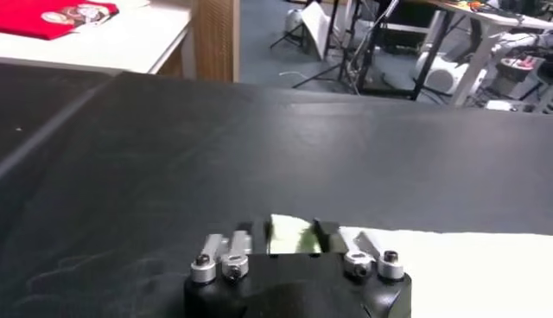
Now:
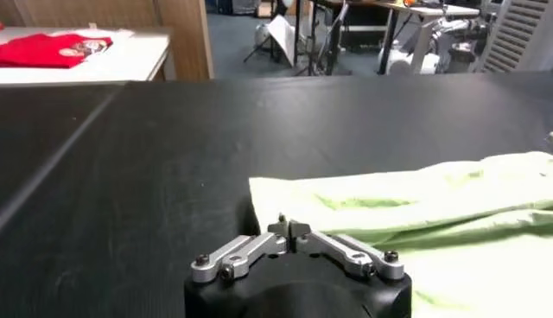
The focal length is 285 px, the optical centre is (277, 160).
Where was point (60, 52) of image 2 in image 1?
[43, 16]
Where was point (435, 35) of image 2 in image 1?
[493, 48]
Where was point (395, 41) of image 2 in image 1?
[440, 48]
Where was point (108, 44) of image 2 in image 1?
[112, 13]
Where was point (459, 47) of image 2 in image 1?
[509, 62]
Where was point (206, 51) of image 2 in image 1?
[234, 36]
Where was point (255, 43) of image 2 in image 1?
[285, 29]
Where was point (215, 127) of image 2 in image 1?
[236, 177]
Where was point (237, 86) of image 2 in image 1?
[273, 100]
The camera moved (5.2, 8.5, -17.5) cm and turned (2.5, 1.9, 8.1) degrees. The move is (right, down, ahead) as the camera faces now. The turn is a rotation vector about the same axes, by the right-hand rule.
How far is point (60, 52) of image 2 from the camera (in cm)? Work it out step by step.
In image 1: (43, 16)
Lens distortion: small
Corrected for the turn = (43, 16) rotated by (-2.5, -1.9, -8.1) degrees = (14, 62)
Parallax in x = 14 - 60 = -46 px
Pixels from centre = 14 - 277 = -263 px
Depth = (focal length × move right - pixels from centre × move ahead) / parallax = (285 × 5.2 - (-263) × (-17.5)) / (-46) = (1482 - 4602.5) / (-46) = -3120.5 / (-46) = 67.8 cm
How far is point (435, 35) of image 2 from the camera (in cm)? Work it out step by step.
In image 1: (493, 48)
Lens distortion: small
Corrected for the turn = (493, 48) rotated by (-2.5, -1.9, -8.1) degrees = (459, 37)
Parallax in x = 459 - 435 = 24 px
Pixels from centre = 459 - 277 = 182 px
Depth = (focal length × move right - pixels from centre × move ahead) / parallax = (285 × 5.2 - 182 × (-17.5)) / 24 = (1482 - (-3185)) / 24 = 4667 / 24 = 194.5 cm
